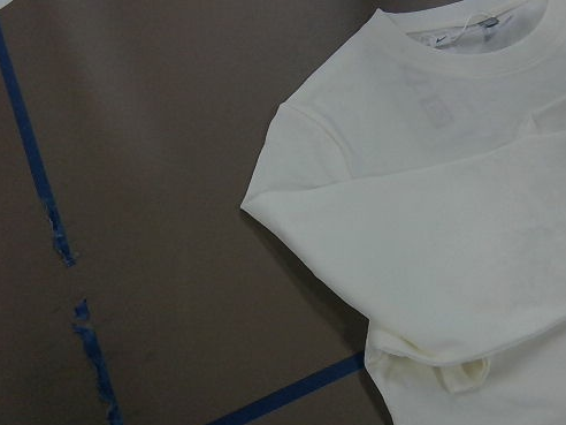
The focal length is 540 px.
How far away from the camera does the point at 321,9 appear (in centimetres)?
47.8

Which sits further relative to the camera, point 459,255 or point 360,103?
point 360,103

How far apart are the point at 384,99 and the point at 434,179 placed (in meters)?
0.081

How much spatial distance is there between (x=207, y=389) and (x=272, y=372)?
1.69 inches

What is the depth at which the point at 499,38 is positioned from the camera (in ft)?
1.507

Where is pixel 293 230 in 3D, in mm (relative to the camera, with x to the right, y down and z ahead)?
(8, 13, 388)

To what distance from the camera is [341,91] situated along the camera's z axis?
1.446 ft

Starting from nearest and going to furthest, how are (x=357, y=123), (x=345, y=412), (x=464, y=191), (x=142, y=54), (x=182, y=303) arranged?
(x=345, y=412)
(x=182, y=303)
(x=464, y=191)
(x=357, y=123)
(x=142, y=54)

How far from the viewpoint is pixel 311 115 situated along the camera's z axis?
1.416ft

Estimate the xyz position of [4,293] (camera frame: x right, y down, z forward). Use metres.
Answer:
(-0.193, 0.056, 0.378)

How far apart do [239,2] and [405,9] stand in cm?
14.8

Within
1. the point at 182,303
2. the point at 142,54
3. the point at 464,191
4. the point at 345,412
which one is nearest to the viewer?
the point at 345,412

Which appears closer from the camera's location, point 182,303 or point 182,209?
point 182,303

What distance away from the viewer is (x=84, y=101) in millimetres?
443

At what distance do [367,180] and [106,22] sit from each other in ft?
0.881

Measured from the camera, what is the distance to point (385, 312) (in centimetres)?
35.4

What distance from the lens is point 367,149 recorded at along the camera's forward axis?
41.7 centimetres

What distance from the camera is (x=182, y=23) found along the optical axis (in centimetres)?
47.4

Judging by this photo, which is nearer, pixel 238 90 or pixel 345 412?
pixel 345 412

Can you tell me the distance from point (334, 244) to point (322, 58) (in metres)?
0.171

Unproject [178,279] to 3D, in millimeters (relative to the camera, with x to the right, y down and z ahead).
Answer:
(-73, 47, 379)

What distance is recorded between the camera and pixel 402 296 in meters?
0.359

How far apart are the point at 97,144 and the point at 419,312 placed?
274 millimetres
